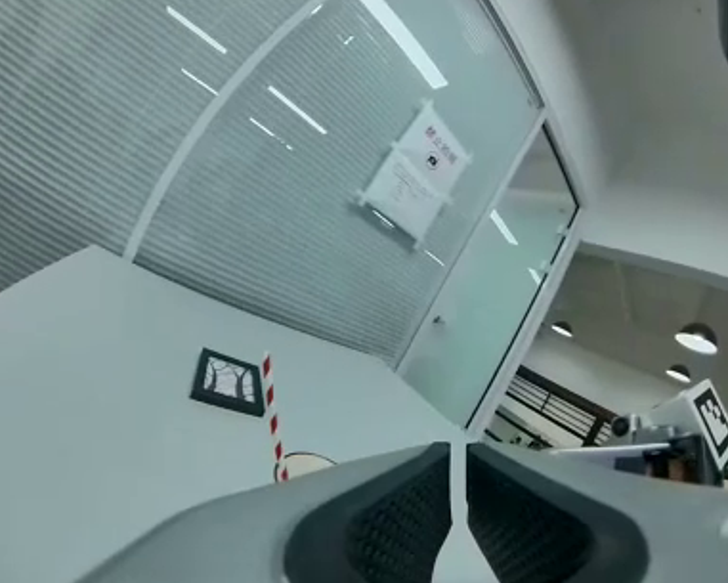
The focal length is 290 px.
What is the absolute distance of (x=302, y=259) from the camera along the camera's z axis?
1.01 m

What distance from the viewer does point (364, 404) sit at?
0.67 metres

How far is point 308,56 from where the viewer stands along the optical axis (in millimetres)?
805

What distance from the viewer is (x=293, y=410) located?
0.51 meters

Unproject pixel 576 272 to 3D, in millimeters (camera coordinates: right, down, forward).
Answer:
(3820, -407, 4327)

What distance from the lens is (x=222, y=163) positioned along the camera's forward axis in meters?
0.82

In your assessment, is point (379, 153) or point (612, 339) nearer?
point (379, 153)

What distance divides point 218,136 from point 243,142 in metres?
0.07

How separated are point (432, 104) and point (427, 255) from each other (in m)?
0.63

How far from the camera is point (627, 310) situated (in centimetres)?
398.8

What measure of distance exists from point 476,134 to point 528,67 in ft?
1.78

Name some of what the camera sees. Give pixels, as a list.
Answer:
- straw (272, 413)

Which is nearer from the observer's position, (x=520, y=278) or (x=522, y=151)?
(x=522, y=151)

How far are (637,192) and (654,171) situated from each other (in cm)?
28.6

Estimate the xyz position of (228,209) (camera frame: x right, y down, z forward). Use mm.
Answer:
(-407, -239, 863)

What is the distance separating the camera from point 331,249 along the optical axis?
3.440 ft

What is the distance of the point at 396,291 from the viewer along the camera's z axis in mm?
1225

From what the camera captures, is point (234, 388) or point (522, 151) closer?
point (234, 388)
